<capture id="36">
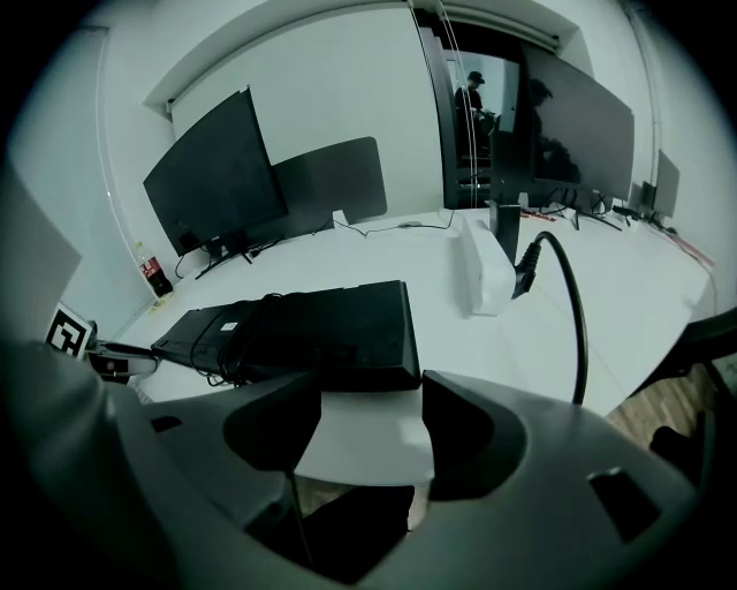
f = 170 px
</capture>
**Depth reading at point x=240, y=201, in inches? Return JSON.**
{"value_in": 15.8}

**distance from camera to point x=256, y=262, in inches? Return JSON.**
{"value_in": 18.5}

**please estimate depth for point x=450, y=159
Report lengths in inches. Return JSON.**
{"value_in": 24.5}

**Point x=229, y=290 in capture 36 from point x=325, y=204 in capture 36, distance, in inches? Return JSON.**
{"value_in": 14.8}

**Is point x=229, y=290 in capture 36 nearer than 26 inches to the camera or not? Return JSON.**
{"value": true}

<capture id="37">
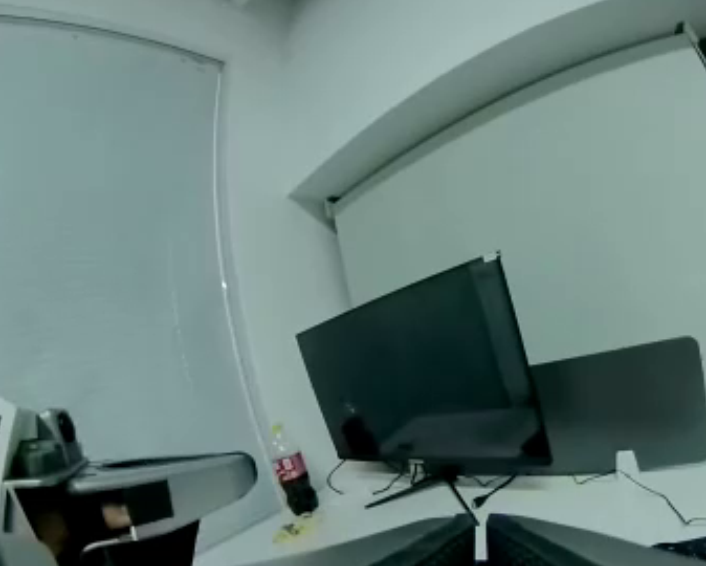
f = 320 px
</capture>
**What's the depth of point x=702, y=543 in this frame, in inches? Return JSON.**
{"value_in": 5.1}

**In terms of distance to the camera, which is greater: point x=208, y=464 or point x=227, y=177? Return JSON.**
{"value": "point x=227, y=177"}

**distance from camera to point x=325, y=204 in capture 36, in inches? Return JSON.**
{"value_in": 20.4}

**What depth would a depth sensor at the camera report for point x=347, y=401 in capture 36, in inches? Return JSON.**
{"value_in": 5.2}

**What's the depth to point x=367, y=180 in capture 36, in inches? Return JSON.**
{"value_in": 18.6}

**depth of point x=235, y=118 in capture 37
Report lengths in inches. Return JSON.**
{"value_in": 51.4}

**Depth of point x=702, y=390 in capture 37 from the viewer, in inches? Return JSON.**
{"value_in": 11.0}

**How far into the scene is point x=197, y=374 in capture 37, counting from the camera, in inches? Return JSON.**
{"value_in": 37.7}

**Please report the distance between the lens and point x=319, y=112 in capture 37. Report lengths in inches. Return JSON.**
{"value_in": 48.0}

